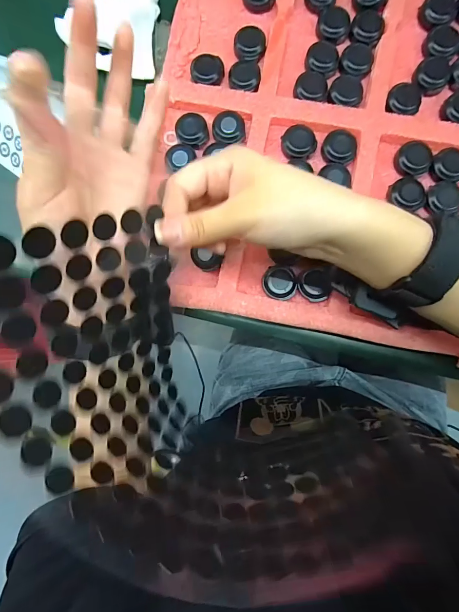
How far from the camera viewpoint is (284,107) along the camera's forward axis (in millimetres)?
294

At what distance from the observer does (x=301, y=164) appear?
11.35 inches

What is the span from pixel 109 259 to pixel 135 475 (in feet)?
0.347

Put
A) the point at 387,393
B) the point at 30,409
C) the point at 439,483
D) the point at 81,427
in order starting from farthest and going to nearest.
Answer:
1. the point at 387,393
2. the point at 439,483
3. the point at 81,427
4. the point at 30,409

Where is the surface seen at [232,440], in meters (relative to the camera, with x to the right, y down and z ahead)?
(0.003, 0.122, 0.297)

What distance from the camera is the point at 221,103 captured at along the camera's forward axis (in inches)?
11.74

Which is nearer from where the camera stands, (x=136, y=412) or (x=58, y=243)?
(x=58, y=243)

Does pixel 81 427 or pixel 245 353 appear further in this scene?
pixel 245 353

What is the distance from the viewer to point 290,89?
0.997ft

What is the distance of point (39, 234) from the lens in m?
0.121

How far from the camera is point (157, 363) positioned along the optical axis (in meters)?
0.208

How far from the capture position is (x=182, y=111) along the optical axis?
1.013 feet

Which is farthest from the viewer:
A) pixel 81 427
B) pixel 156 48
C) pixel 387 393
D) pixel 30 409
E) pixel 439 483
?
pixel 387 393

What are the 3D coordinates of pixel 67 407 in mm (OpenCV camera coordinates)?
(-70, 44, 141)

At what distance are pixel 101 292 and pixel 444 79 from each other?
34.9cm

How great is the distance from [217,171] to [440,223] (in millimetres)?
127

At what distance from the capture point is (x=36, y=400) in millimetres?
128

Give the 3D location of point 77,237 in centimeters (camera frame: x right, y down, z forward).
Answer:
(-6.3, -2.9, 13.7)

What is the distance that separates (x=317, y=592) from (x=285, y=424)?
19.0 cm

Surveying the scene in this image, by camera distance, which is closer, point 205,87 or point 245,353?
point 205,87

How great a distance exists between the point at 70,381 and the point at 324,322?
7.85 inches

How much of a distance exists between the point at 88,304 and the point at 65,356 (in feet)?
0.081

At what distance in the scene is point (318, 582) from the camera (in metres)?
0.132
